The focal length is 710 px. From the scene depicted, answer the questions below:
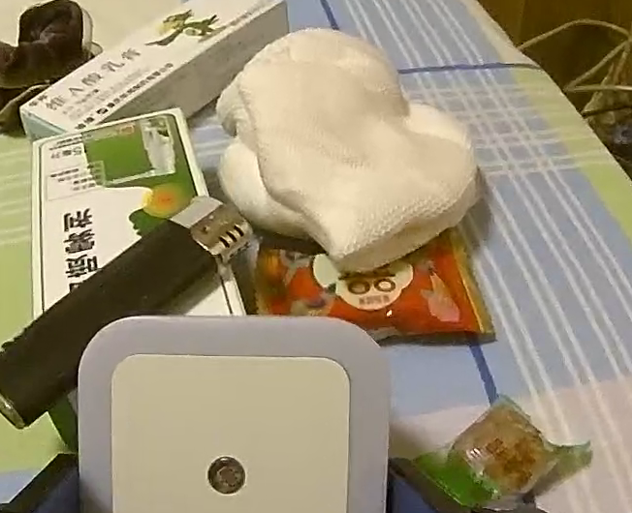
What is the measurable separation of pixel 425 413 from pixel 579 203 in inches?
4.46

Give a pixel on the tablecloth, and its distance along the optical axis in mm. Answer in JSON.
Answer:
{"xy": [576, 247], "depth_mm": 246}

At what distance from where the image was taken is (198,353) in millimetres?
129

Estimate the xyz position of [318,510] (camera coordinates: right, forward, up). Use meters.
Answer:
(0.001, 0.124, -0.045)

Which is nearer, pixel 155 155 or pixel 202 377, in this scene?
pixel 202 377

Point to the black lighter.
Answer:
(110, 316)

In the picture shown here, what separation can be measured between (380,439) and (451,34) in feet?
0.898

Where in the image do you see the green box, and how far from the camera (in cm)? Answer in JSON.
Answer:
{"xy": [121, 198], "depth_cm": 22.1}

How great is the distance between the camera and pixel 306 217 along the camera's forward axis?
0.211 m

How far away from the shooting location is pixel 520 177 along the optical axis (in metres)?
0.274

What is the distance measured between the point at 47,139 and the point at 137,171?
0.043m

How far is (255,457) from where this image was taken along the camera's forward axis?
126mm

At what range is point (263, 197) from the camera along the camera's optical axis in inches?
8.75

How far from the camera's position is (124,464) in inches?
4.96

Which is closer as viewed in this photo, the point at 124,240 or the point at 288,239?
the point at 124,240

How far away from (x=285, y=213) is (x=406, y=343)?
2.09 inches

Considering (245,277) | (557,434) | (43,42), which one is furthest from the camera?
(43,42)

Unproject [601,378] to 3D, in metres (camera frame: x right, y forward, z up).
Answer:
(0.087, 0.206, -0.036)

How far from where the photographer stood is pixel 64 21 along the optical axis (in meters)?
0.305

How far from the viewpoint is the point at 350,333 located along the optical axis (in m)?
0.129

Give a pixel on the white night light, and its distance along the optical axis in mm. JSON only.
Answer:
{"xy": [229, 475], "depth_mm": 127}
